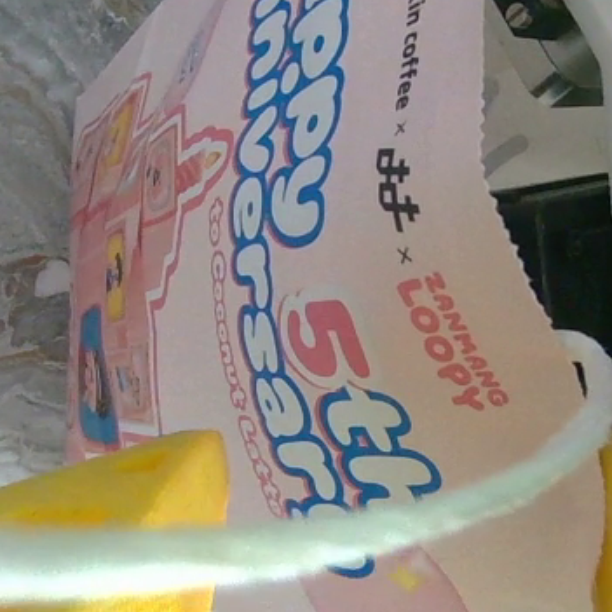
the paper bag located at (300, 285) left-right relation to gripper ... left
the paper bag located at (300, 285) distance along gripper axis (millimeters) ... 32
